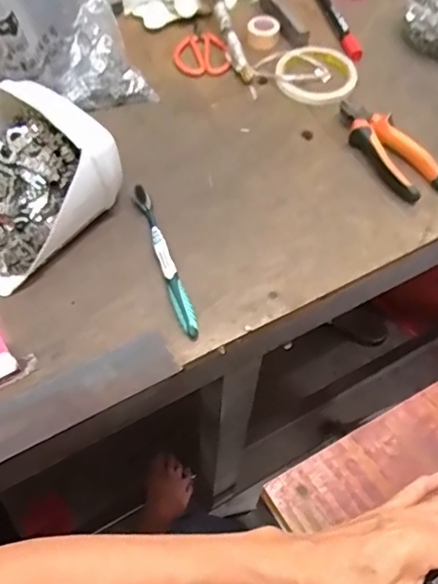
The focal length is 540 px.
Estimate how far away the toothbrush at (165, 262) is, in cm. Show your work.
Opposite edges: (135, 186), (195, 340)
Real span parallel to the image plane ≈ 16.0 cm
Span in pixels = √((195 − 135)² + (340 − 186)²) = 165 px
Depth = focal length × real span / span in pixels = 540 × 16.0 / 165 = 52.4 cm
